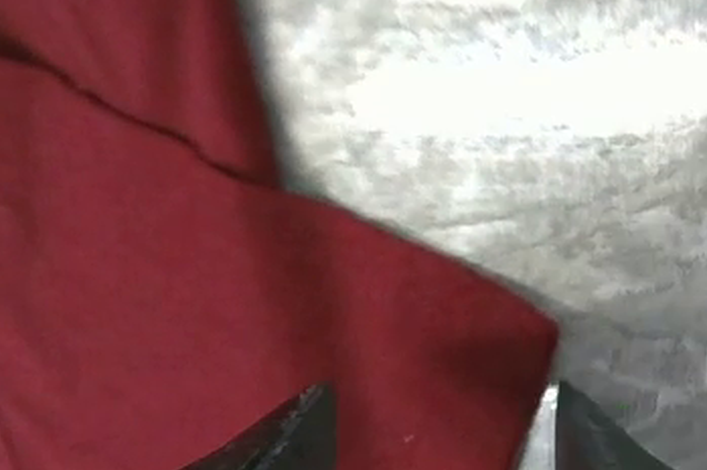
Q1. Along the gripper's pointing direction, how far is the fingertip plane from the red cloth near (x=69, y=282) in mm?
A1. 51 mm

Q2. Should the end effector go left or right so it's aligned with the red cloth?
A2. left

